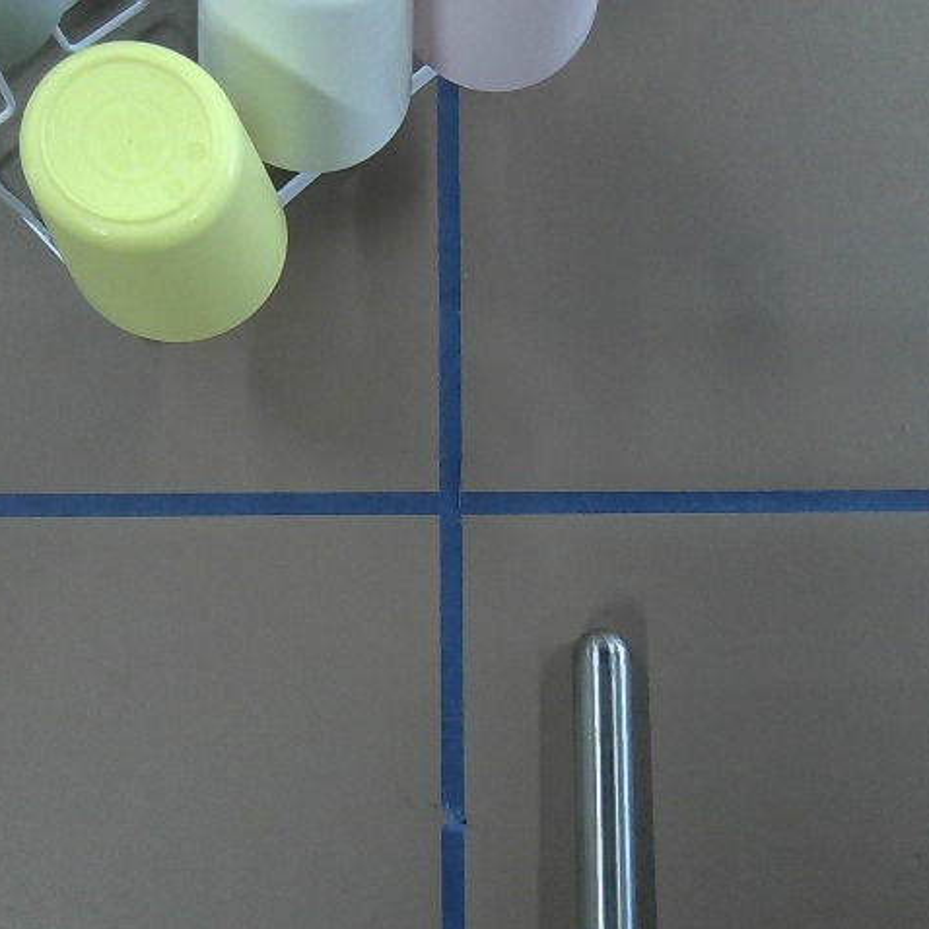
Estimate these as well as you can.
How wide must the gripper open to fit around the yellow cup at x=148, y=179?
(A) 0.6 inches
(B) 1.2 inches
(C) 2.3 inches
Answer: (C)
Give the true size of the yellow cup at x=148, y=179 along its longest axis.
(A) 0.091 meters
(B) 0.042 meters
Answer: (A)
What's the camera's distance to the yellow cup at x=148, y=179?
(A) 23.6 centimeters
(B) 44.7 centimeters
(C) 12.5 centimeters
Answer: (A)
